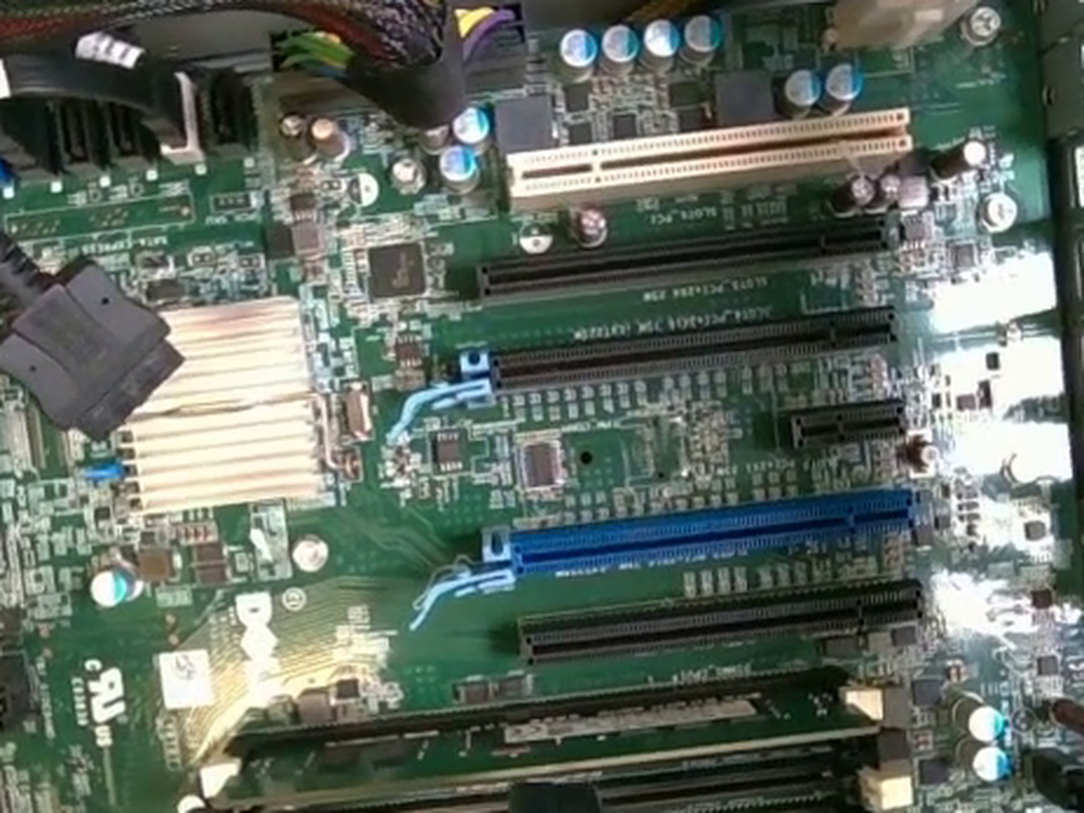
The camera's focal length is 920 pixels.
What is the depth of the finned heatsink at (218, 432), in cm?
20.2
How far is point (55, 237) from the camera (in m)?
0.21
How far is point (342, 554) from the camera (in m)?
0.21
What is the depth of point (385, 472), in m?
0.21
